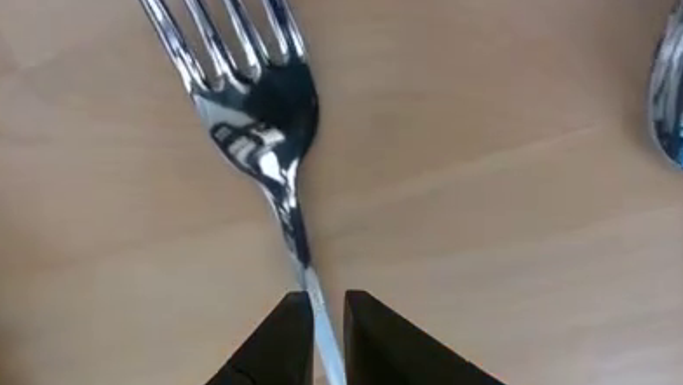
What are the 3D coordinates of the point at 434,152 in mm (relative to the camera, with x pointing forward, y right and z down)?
(145, 22, -10)

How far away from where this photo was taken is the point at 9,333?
0.573 ft

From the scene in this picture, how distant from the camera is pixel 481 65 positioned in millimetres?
137

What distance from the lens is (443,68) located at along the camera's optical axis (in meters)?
0.137

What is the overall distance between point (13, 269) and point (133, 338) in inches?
1.74

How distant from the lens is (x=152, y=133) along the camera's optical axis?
0.148m

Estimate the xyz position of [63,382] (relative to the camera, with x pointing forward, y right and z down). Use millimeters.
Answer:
(181, -96, 66)

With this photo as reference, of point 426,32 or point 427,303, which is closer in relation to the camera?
point 426,32

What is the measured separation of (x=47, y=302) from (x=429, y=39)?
0.138 metres

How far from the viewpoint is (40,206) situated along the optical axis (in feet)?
0.517

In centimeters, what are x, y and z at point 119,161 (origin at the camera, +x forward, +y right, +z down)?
(15.1, -6.2, -0.9)

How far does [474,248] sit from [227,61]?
3.16 inches

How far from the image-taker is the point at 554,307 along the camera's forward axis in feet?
0.525

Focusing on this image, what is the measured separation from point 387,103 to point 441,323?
66mm

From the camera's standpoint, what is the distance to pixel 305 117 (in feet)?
0.460

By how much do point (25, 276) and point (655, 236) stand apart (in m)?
0.178

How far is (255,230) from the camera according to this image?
155 millimetres

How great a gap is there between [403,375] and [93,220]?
0.120 m

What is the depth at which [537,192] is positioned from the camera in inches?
5.80
